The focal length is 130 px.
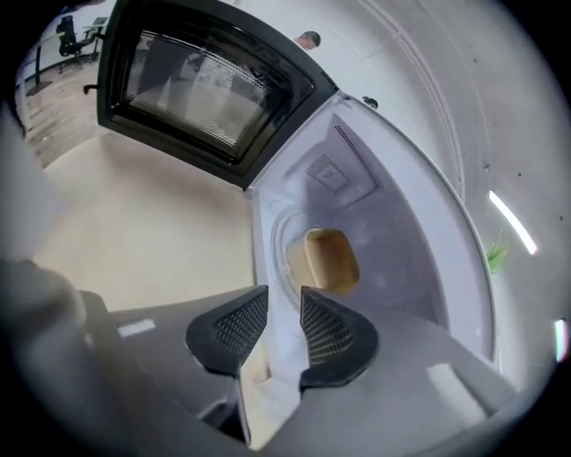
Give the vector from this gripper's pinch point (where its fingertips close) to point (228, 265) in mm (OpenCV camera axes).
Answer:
(-94, 18, 115)

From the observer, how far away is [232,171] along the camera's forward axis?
0.243 meters

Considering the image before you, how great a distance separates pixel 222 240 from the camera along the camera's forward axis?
0.752ft

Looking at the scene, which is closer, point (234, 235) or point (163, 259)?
point (163, 259)

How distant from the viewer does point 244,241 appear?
0.255 meters

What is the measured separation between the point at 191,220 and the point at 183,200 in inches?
1.60

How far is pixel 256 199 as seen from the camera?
0.930 ft

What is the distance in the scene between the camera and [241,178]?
258mm

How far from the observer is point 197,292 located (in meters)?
0.175

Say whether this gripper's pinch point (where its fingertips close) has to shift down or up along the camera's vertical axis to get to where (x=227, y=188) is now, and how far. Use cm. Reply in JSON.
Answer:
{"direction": "up", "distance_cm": 13.2}

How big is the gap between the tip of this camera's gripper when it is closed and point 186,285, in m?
0.164

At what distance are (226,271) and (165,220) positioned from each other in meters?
0.136

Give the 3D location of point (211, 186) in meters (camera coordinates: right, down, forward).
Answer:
(-0.153, -0.080, 0.247)

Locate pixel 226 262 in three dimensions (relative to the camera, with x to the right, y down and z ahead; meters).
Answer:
(-0.106, 0.066, 0.220)

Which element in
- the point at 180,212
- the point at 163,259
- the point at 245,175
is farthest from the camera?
the point at 245,175

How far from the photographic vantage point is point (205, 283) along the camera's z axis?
18.7 cm

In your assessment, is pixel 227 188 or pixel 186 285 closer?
pixel 186 285

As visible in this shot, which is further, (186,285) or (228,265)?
(228,265)

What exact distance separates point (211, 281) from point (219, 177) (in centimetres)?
20.1

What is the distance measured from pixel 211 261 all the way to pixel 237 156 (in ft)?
0.639

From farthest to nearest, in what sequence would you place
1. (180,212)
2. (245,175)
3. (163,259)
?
1. (245,175)
2. (180,212)
3. (163,259)

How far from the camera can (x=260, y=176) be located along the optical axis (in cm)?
26.0

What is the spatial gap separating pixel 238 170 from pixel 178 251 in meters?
0.179

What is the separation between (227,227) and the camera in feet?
0.798

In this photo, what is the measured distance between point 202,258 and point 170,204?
110 millimetres

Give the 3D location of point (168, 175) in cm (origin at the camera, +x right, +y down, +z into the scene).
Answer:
(-22.2, -9.4, 19.5)
